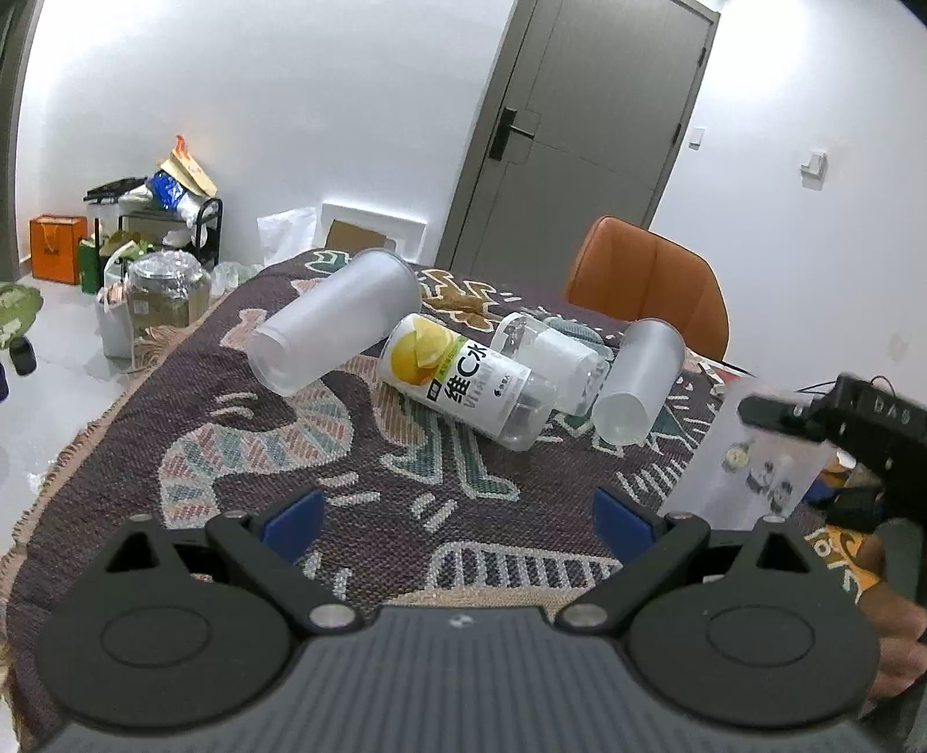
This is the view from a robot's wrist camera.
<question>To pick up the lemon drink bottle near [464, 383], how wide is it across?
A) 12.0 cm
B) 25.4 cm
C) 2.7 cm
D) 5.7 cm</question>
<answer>D</answer>
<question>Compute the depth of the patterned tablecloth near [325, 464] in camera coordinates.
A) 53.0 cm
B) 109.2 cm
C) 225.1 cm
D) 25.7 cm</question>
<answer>D</answer>
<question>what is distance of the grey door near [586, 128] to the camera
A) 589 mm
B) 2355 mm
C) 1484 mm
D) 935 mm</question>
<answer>C</answer>
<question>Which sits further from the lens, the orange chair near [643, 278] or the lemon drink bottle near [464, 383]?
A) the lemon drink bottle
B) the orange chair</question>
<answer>B</answer>
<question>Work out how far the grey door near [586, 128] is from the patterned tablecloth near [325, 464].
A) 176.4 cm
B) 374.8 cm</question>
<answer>A</answer>
